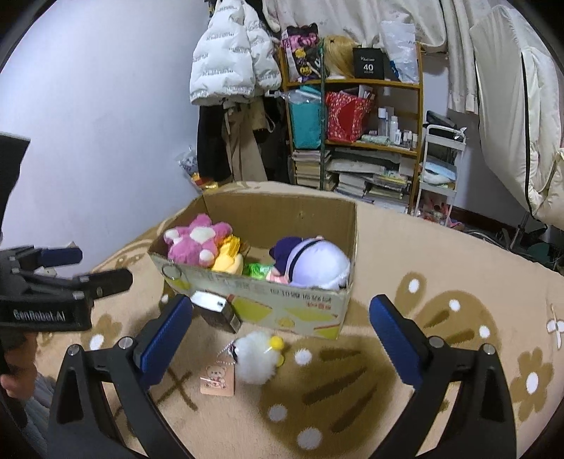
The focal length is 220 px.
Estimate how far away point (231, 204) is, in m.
0.337
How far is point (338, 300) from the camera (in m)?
0.181
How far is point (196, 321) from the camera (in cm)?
28.4
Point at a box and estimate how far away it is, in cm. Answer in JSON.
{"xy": [261, 219], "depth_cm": 33.8}
